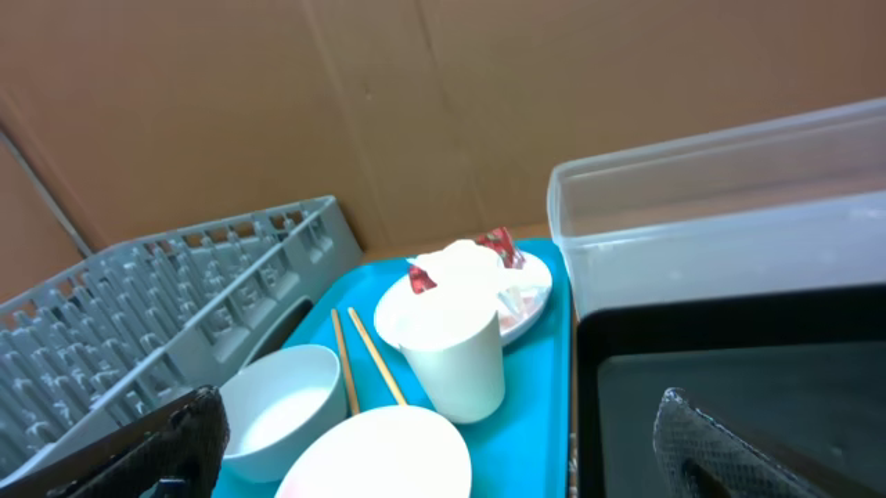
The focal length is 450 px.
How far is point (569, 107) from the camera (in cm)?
54.4
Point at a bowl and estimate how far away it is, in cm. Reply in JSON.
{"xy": [392, 454], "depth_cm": 30.9}
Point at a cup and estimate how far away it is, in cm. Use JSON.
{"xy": [445, 358], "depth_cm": 30.5}
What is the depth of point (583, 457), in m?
0.271
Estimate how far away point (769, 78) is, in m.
0.481
